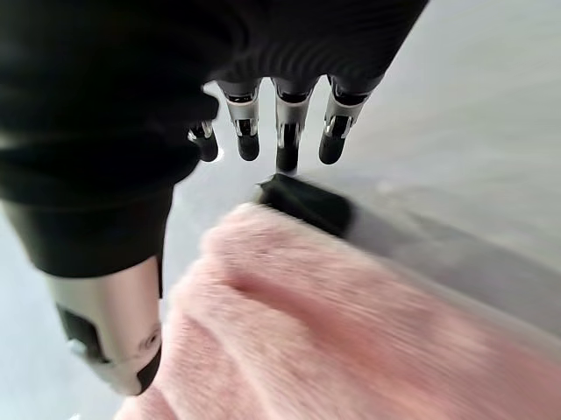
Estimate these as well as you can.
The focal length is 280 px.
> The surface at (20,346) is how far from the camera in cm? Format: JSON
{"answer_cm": 37.5}
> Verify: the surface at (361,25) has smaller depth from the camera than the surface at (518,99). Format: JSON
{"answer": true}
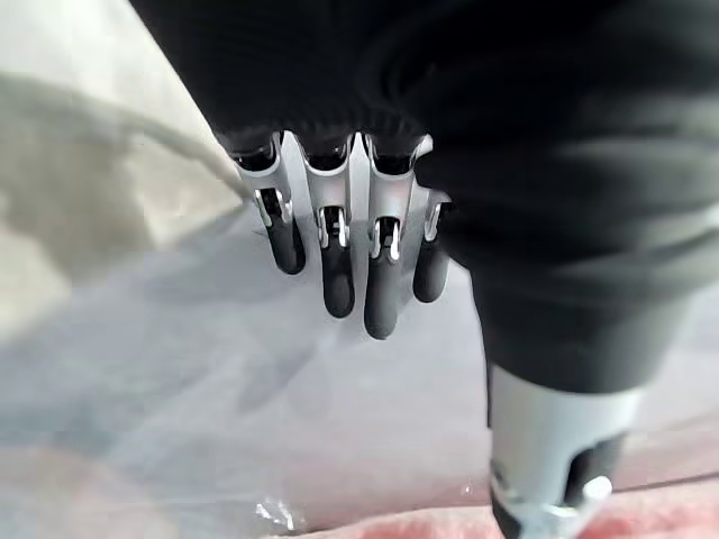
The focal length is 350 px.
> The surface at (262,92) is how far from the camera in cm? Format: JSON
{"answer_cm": 7.4}
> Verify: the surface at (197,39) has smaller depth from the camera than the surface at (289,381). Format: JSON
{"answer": true}
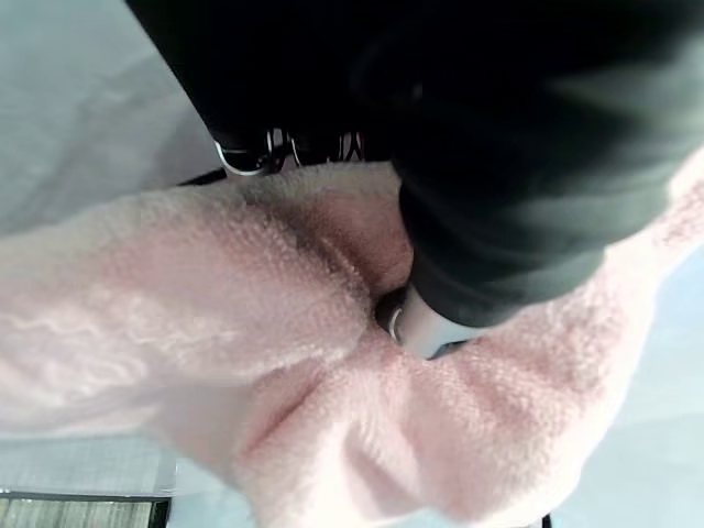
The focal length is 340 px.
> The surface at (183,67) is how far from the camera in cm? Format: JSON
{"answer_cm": 7.1}
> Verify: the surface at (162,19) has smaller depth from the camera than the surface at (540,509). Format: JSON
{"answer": true}
